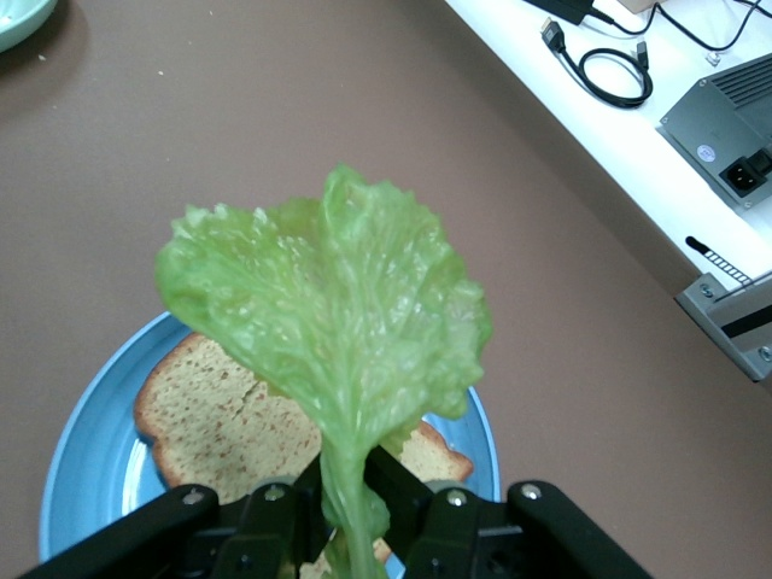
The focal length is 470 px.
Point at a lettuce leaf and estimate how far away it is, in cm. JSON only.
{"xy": [332, 343], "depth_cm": 12.7}
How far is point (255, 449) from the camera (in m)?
0.209
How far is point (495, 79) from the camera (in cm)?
44.3
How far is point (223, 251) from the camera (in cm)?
13.6
